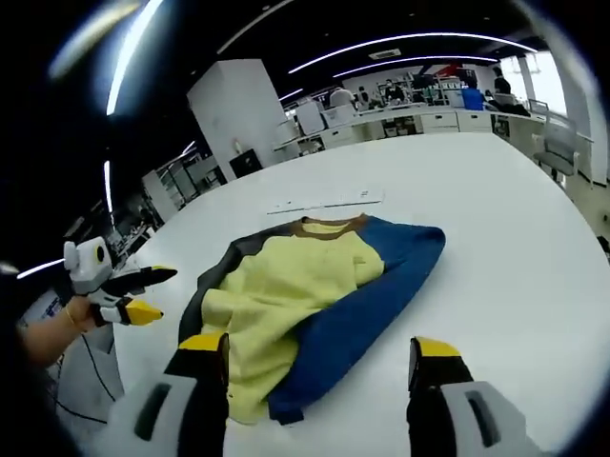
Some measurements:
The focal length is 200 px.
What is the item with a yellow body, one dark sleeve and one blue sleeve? a long-sleeved shirt
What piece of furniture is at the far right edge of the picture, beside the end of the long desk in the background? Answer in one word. chair
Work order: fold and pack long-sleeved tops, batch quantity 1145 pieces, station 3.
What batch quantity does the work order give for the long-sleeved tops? 1145 pieces
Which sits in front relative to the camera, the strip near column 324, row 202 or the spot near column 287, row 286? the spot near column 287, row 286
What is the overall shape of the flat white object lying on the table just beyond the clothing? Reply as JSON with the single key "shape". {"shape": "long thin rectangle"}
